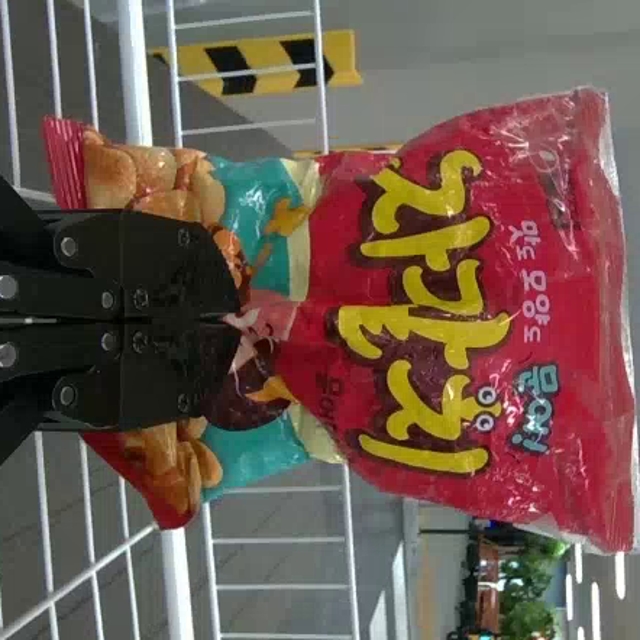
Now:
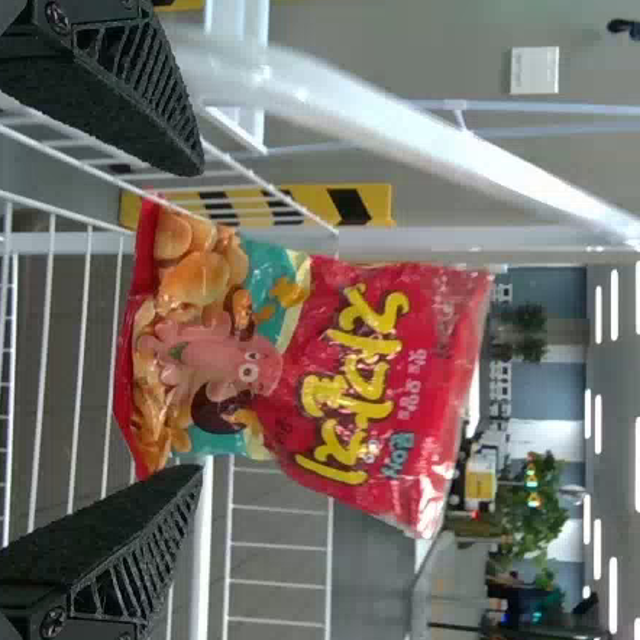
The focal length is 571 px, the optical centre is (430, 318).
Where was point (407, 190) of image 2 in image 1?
[372, 38]
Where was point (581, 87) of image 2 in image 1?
out of view
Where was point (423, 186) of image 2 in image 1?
[390, 31]
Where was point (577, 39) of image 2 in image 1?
out of view
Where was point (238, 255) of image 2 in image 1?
moved
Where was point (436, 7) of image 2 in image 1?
out of view
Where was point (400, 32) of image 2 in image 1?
out of view
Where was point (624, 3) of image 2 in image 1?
out of view
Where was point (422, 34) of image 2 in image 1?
out of view
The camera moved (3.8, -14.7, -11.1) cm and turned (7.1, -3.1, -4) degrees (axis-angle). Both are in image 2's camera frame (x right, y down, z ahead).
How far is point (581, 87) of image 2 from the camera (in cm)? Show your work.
Match in image 1: out of view, so can't triangulate
Estimated depth ~ 139.9 cm
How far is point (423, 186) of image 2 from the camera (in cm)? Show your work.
Match in image 1: (390, 31)
Lens distortion: small
Without the rotation = (390, 31) rotated by (-7.1, 3.1, 4) degrees = (439, 114)
Parallax in y = 114 - 186 = -72 px
Pixels from centre = 114 - 318 = -204 px
Depth = (focal length * move down - pixels from centre * move ahead) / parallax = (571 * (-14.7) - (-204) * (-11.1)) / (-72) = (-8393.7 - 2264.4) / (-72) = -10658.1 / (-72) = 148.0 cm
